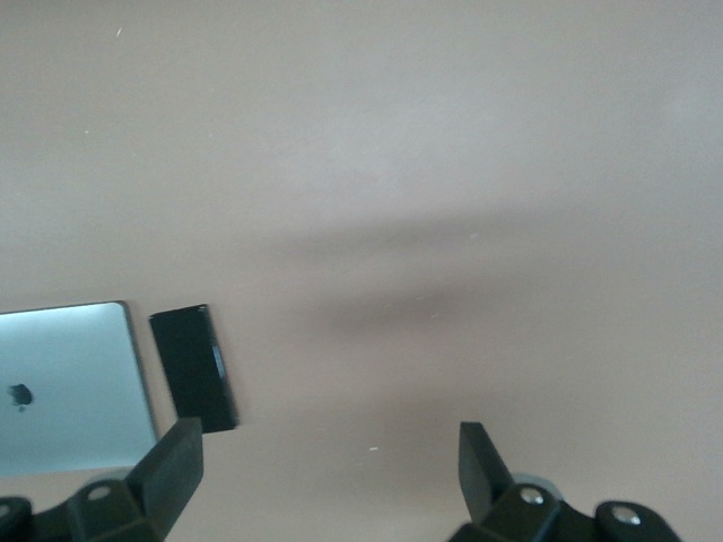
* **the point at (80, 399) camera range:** 54 cm.
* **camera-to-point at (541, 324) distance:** 50 cm.
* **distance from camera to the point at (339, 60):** 45 cm.
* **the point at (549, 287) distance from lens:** 49 cm.
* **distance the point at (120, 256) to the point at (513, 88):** 47 cm.
